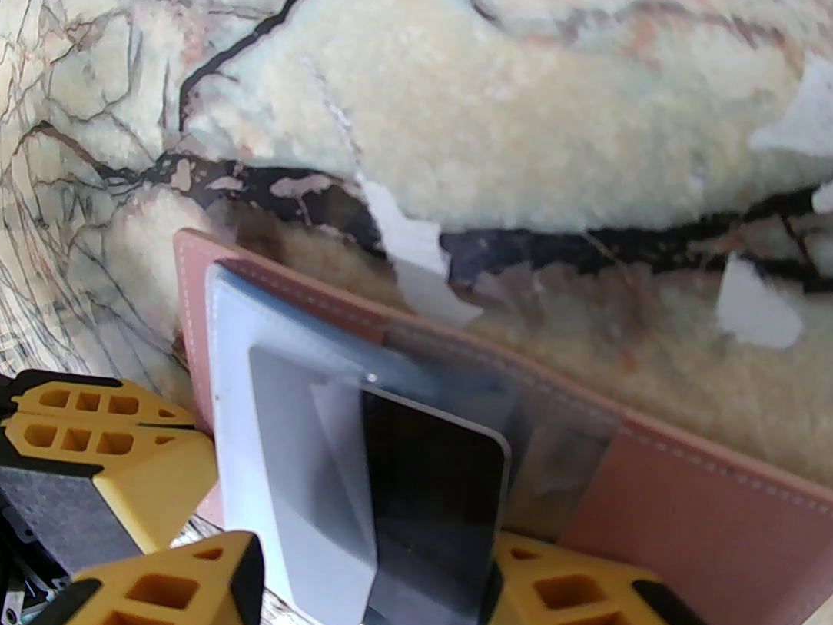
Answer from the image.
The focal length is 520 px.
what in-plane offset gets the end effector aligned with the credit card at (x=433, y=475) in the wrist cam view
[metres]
0.008 right and 0.018 up
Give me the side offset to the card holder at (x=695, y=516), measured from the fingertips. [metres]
0.048 right
